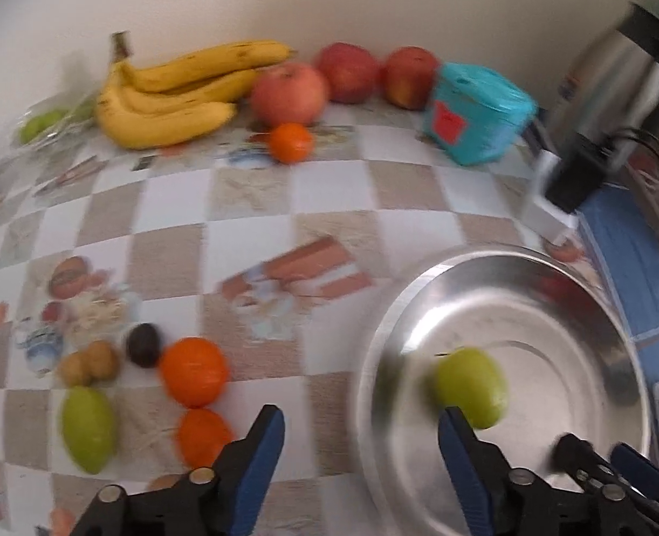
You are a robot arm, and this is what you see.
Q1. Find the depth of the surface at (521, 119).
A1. Roughly 10.0 in.

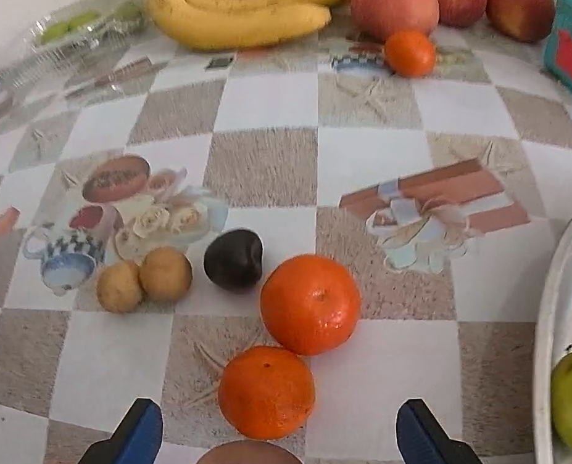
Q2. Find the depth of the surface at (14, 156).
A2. Roughly 10.8 in.

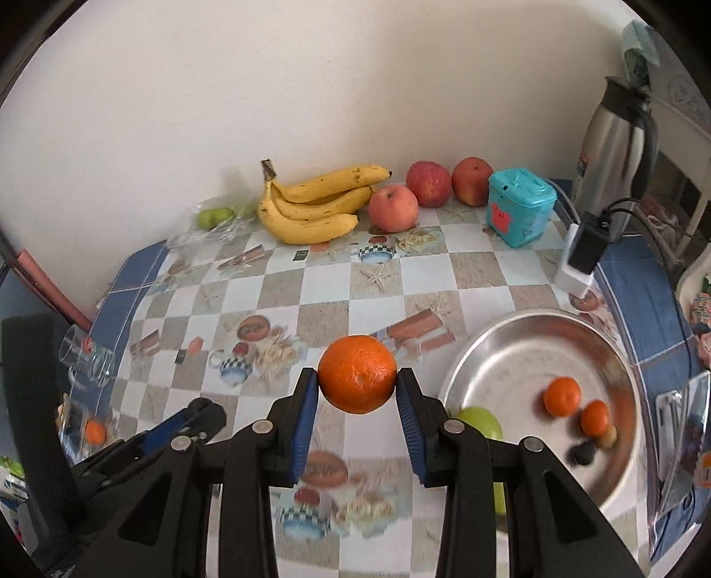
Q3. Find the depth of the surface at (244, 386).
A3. Roughly 11.8 in.

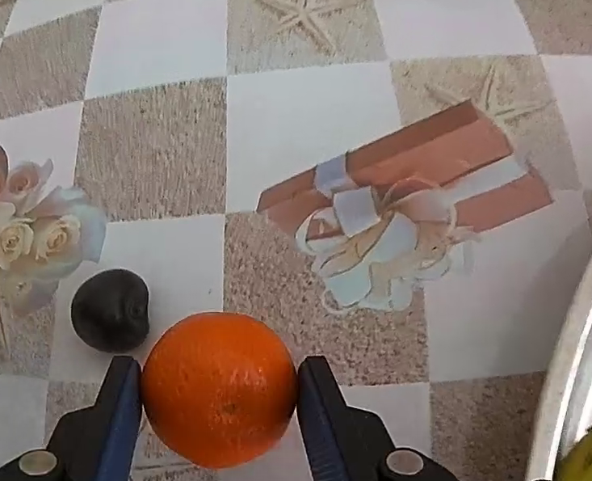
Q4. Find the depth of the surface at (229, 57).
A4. Roughly 7.8 in.

